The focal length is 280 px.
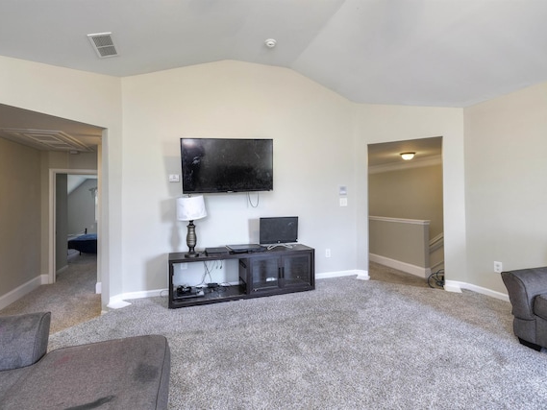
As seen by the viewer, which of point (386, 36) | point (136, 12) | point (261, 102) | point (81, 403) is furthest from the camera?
point (261, 102)

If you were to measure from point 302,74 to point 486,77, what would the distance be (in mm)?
2127

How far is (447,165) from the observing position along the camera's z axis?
3659mm

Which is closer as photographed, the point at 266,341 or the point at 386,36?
the point at 266,341

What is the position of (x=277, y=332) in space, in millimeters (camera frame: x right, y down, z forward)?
(29, 1106, 2394)

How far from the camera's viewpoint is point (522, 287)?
2.18m

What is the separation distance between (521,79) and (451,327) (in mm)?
2582

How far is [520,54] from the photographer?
260 centimetres

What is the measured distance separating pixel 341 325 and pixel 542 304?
4.78 feet

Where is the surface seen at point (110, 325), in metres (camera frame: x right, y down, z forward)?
(-1.53, 1.12, 2.52)

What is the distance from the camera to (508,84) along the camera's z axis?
3.01m

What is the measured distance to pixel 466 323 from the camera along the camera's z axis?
262cm

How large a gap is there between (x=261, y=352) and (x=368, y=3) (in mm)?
3049

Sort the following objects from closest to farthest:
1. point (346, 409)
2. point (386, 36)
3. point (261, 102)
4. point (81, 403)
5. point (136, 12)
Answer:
point (81, 403) < point (346, 409) < point (136, 12) < point (386, 36) < point (261, 102)

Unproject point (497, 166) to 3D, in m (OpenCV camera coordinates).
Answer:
(2.57, -0.44, 3.27)

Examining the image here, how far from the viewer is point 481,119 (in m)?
3.40

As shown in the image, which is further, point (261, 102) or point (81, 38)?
point (261, 102)

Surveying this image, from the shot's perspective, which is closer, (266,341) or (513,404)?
(513,404)

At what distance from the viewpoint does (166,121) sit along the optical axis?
334cm

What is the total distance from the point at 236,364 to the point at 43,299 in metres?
3.86

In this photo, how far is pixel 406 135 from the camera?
12.7ft

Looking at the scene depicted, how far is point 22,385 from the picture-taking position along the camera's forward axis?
1.12m

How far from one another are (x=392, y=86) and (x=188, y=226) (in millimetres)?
3041
